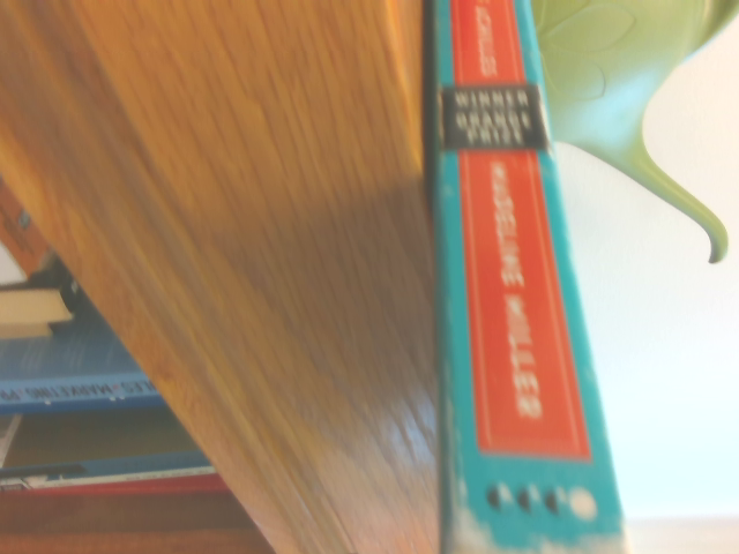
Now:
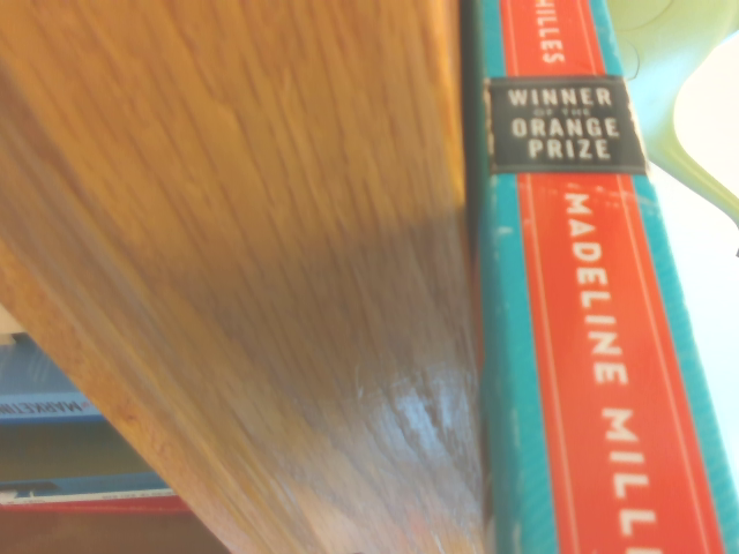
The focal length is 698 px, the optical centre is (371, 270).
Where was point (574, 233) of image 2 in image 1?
[494, 189]
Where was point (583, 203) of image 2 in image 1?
[502, 170]
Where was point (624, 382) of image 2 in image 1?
[518, 276]
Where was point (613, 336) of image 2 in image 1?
[514, 250]
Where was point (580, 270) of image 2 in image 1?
[496, 212]
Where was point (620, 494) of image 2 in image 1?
[509, 336]
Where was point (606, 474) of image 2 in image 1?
[502, 326]
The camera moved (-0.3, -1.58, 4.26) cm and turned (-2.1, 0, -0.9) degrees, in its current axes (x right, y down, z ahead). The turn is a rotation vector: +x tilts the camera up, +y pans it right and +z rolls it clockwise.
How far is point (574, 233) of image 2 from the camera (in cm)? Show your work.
In image 1: (494, 189)
Lens distortion: small
With the camera's turn undone = (494, 189) rotated by (2.1, 0, 0.9) degrees = (496, 165)
Shift in x = 496 - 574 = -78 px
Pixels from centre = 496 - 371 = 125 px
Depth = (focal length * move right - pixels from centre * move ahead) / shift = (698 * (-0.3) - 125 * 4.26) / (-78) = (-209.4 - 532.5) / (-78) = -741.9 / (-78) = 9.5 cm
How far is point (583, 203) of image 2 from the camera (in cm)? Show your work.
In image 1: (502, 170)
Lens distortion: small
With the camera's turn undone = (502, 170) rotated by (2.1, 0, 0.9) degrees = (505, 146)
Shift in x = 505 - 583 = -78 px
Pixels from centre = 505 - 371 = 134 px
Depth = (focal length * move right - pixels from centre * move ahead) / shift = (698 * (-0.3) - 134 * 4.26) / (-78) = (-209.4 - 570.84) / (-78) = -780.24 / (-78) = 10.0 cm
